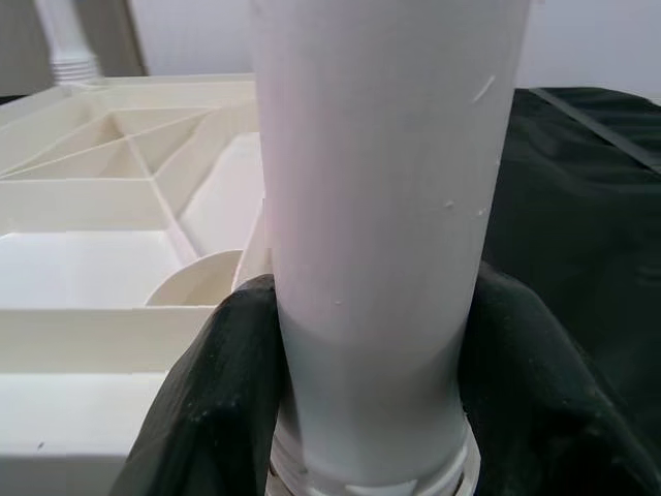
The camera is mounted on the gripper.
how far away is the leg near <373, 207> from the camera in this shot
(Unit: centimeters) Digits only.
Answer:
5.6
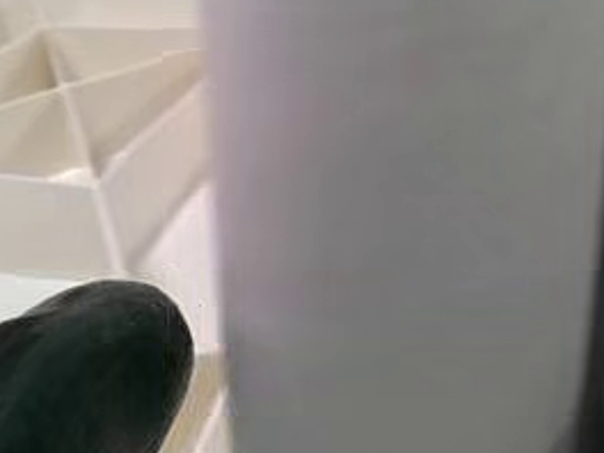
how far away is the leg near <403, 145> from the camera in this shot
(Unit: centimeters) Digits only.
Answer:
7.3
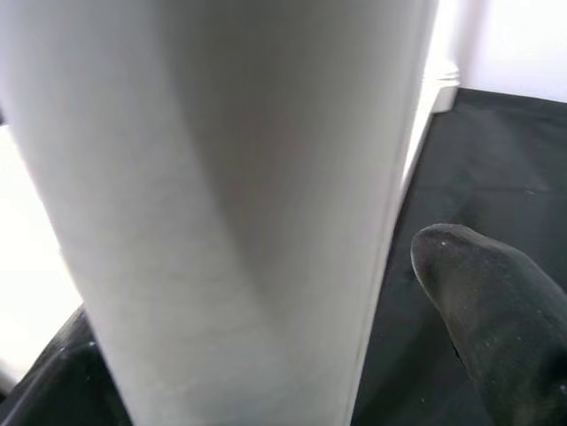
how far away is the surface at <274, 253> from the camera in this shot
(Unit: centimeters) Digits only.
Answer:
5.8
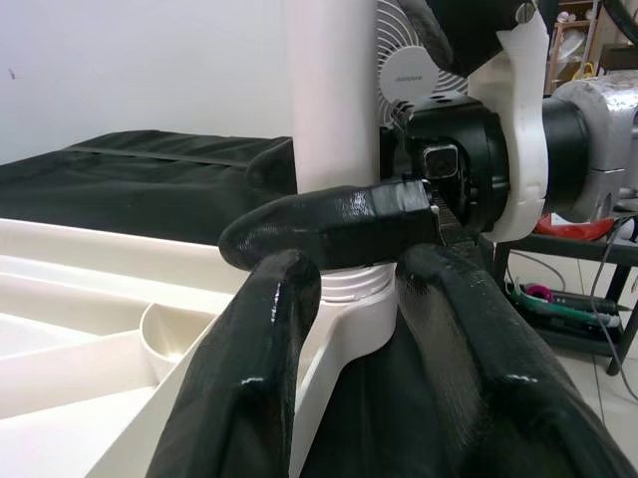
how far away is the threaded collar near <354, 289> from the camera in this shot
(Unit: centimeters) Digits only.
Answer:
17.0
